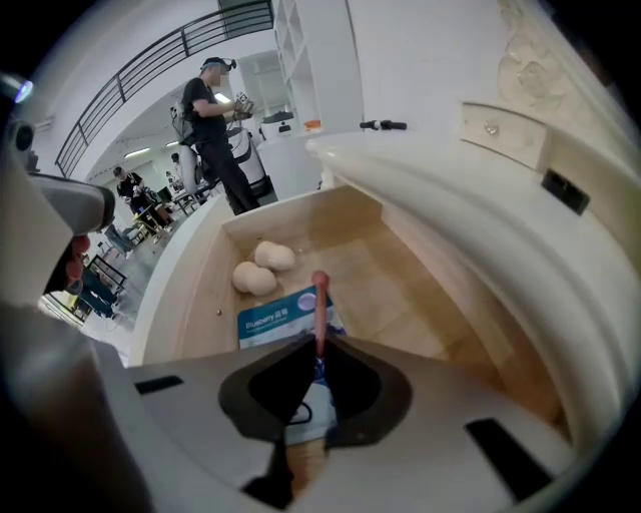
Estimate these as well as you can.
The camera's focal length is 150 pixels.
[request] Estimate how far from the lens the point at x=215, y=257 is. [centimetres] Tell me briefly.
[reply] Around 16.0 cm.
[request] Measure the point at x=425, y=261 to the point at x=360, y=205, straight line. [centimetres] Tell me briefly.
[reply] It's about 12.6 cm.
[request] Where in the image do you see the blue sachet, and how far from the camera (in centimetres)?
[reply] x=267, y=319, 16.5 cm
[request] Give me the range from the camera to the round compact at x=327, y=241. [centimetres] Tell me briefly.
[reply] There isn't a round compact in this view.
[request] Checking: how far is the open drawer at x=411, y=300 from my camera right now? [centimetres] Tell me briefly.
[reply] It's roughly 15.3 cm from the lens.
